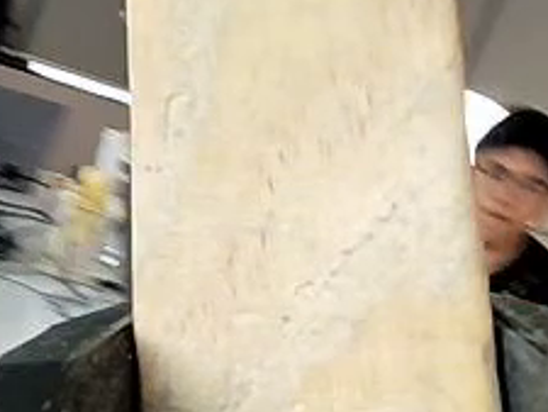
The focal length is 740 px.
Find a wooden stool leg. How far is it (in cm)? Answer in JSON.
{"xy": [300, 1], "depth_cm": 8.5}
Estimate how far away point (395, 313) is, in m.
0.080
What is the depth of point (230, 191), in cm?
8.3
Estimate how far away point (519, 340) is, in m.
0.077
